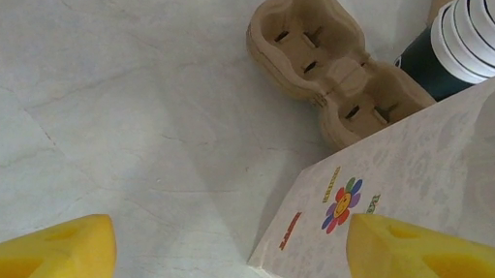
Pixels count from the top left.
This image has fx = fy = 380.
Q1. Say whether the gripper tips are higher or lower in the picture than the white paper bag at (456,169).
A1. lower

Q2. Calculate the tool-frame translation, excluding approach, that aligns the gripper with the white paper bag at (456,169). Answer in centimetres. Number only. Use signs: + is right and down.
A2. (8.9, 2.1)

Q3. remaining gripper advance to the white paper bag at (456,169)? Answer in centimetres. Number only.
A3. 5.2

